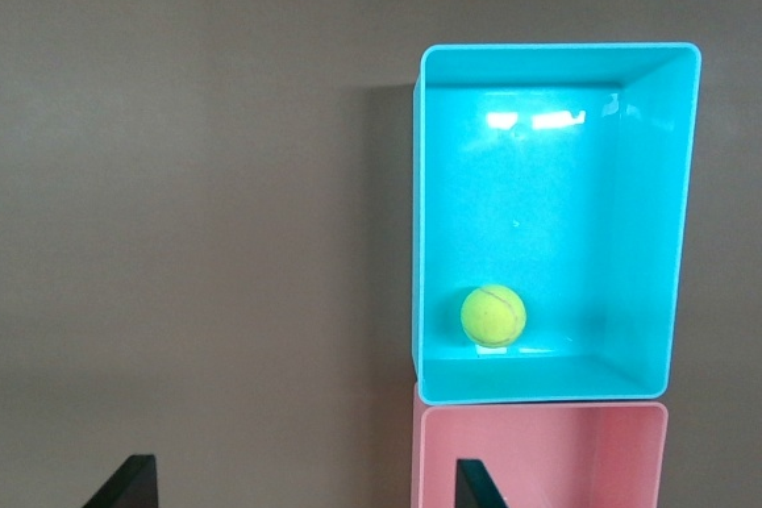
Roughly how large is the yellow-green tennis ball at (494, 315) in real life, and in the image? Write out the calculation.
Real size ≈ 6.4 cm
Opposite edges: (461, 315), (525, 315)
Size in the image = 525 − 461 = 64 px
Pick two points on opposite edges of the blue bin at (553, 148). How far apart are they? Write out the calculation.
Real size ≈ 32.1 cm
Opposite edges: (553, 400), (557, 45)
Size in the image = √((557 − 553)² + (400 − 45)²) = 355 px
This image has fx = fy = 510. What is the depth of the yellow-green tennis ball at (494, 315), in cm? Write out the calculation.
Depth = focal length × real size / size in the image = 510 × 6.4 / 64 = 51.0 cm
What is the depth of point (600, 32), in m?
0.520
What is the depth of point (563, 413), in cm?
59.0
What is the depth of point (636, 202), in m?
0.517
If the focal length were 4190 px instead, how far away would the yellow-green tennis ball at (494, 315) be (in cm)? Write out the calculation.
Depth = focal length × real size / size in the image = 4190 × 6.4 / 64 = 419.0 cm
